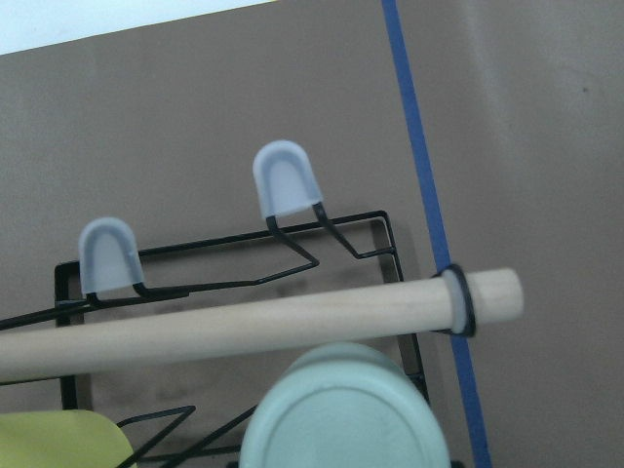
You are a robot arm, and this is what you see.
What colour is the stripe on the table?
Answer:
Dark blue
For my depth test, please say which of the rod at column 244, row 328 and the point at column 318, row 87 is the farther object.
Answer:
the point at column 318, row 87
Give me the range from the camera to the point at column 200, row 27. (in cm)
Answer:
around 35.3 centimetres
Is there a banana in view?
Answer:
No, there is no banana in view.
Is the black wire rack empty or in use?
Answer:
The rack is in use, with items in it.
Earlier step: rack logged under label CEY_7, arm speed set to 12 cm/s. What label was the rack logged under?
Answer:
CEY_7
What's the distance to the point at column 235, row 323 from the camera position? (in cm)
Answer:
around 12.2 centimetres
